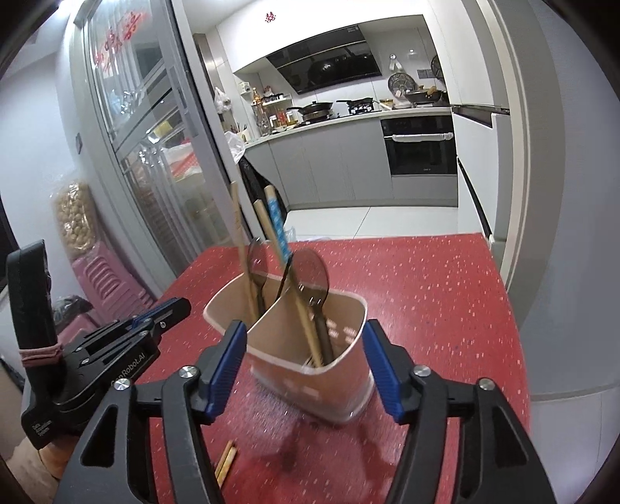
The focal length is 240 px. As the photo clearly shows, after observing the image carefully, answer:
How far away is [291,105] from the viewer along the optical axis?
6.717 ft

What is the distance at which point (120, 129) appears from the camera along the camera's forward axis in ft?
2.013

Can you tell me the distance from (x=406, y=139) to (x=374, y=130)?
0.807 feet

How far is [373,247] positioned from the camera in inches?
18.30

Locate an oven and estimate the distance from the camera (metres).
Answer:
(419,143), 1.388 metres

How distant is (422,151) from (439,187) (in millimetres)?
300

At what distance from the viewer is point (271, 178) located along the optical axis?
85.57 inches

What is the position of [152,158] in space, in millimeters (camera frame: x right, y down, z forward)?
(-520, -366, 641)

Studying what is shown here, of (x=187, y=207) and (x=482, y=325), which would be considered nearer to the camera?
(x=482, y=325)

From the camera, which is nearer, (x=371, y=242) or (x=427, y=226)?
(x=371, y=242)

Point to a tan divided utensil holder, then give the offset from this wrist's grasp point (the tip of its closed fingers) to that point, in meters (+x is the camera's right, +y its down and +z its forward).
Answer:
(294, 349), offset (-0.011, 0.051, 0.109)

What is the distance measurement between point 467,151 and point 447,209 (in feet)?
3.505

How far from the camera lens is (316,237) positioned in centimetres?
174.5

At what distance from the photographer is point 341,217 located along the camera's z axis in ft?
6.229

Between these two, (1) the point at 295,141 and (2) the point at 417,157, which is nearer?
(2) the point at 417,157

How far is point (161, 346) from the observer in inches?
15.21

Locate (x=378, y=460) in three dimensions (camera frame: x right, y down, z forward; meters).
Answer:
(0.072, 0.188, 0.165)

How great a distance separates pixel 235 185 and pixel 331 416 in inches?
10.51

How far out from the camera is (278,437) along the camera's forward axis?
21.3 cm
